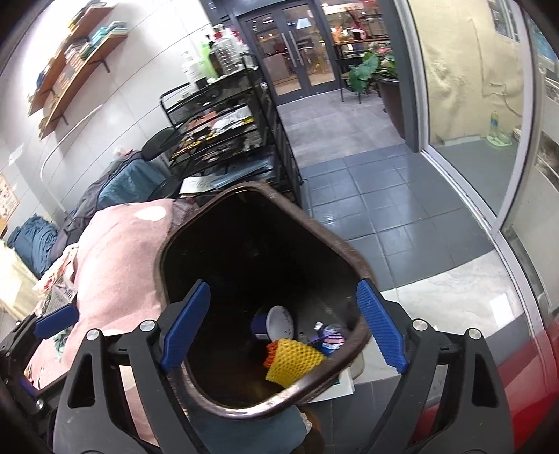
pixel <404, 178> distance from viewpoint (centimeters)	114.5
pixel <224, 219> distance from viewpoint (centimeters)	35.6
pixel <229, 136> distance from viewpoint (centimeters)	59.7
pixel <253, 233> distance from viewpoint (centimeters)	38.7
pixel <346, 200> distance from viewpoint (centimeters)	120.4
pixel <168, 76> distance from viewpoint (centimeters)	89.8
